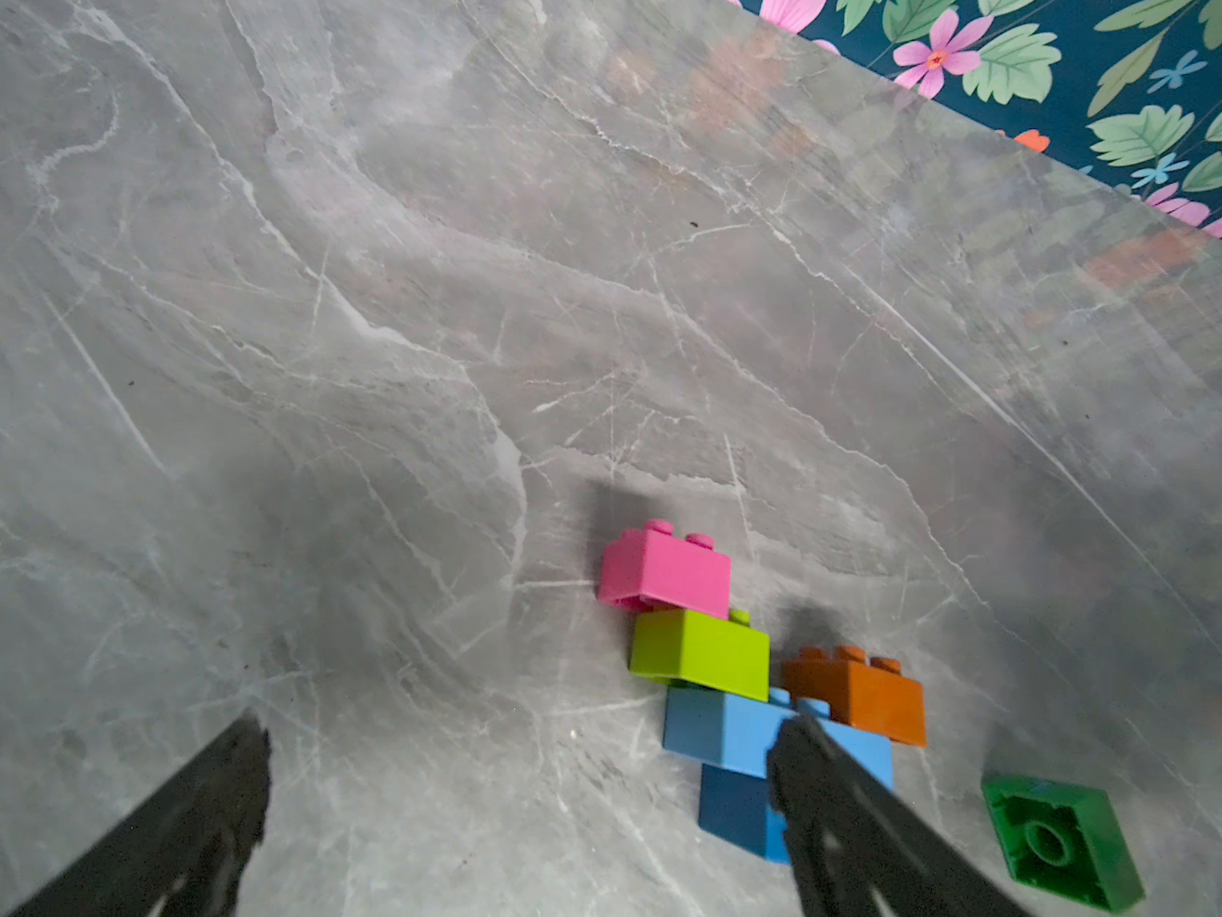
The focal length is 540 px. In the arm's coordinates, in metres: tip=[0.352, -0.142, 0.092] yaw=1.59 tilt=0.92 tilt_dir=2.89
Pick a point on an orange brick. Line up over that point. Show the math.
Orange brick: at (875, 698)
Going straight down, the gripper lands at: (448, 721)
Error right in the picture ≈ 0.135 m
Error up in the picture ≈ 0.004 m
Picture right, in the arm's axes = (cos(yaw), sin(yaw)) = (cos(1.59), sin(1.59)) = (-0.019, 1.000)
Picture up, in the arm's axes = (-sin(yaw), cos(yaw)) = (-1.000, -0.019)
Move = error right * picture right + error up * picture up = 0.135 * (-0.019, 1.000) + 0.004 * (-1.000, -0.019) = (-0.007, 0.135) m
Goal = tip + move = (0.352, -0.142) + (-0.007, 0.135) = (0.345, -0.007) m
Distance to move = sqrt((-0.007)^2 + 0.135^2) = 0.135 m
Lined up before the move (within 0.02 m)? 0.135 >= 0.02, so no
